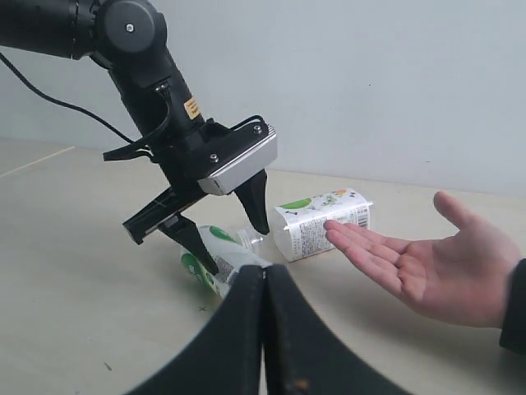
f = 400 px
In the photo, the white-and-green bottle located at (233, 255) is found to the left of the gripper.
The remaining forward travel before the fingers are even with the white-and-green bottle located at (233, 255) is 0.28 m.
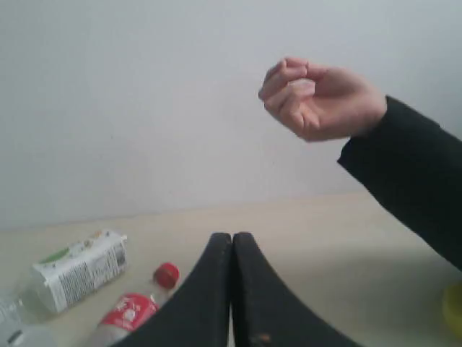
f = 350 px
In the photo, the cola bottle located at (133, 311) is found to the left of the gripper.
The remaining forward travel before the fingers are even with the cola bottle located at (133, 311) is 0.19 m.
